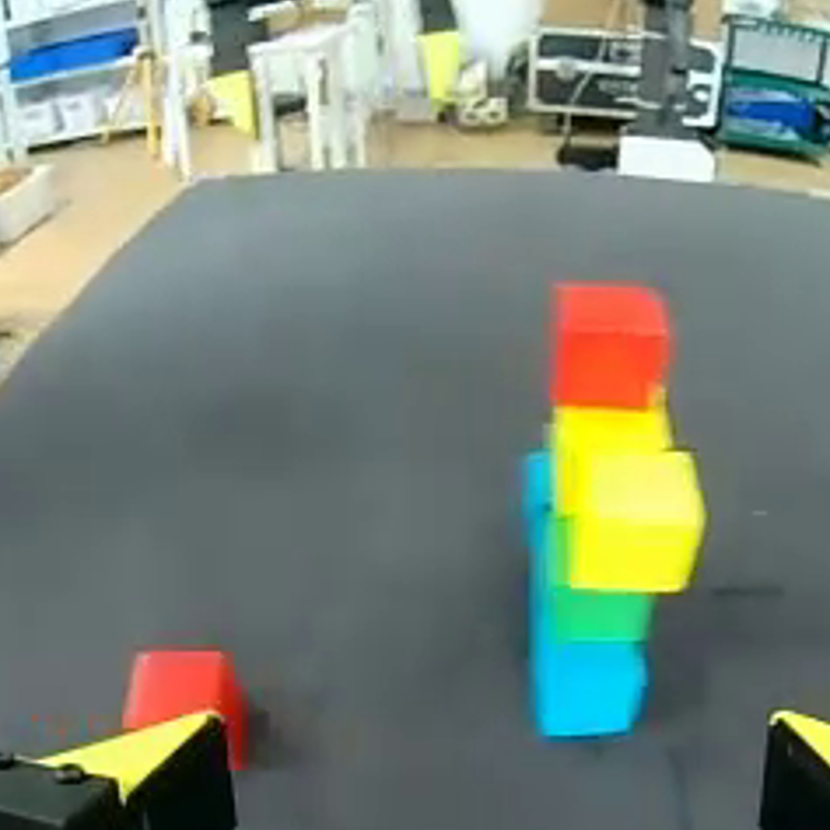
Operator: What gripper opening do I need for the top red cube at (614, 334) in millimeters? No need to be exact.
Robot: Roughly 33 mm
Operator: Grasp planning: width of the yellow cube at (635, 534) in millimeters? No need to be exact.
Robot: Roughly 36 mm
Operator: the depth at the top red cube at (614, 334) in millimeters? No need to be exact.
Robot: Roughly 214 mm
